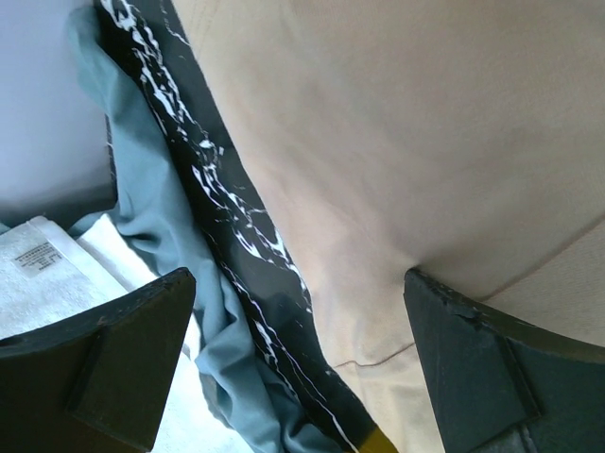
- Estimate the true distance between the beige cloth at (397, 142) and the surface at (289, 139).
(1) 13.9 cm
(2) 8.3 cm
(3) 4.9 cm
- 3
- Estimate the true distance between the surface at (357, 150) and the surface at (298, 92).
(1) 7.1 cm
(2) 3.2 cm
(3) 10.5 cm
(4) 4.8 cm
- 2
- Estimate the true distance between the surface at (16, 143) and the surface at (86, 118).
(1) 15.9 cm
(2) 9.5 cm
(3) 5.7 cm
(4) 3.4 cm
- 3
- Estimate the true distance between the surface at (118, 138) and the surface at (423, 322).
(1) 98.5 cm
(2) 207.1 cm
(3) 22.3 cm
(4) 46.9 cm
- 3
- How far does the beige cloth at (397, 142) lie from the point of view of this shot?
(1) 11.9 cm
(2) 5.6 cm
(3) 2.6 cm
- 1
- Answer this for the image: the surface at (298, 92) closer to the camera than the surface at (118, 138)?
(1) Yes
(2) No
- 1
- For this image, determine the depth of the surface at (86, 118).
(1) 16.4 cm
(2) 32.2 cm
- 2
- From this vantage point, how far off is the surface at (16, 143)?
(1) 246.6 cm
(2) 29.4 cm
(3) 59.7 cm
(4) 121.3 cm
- 2
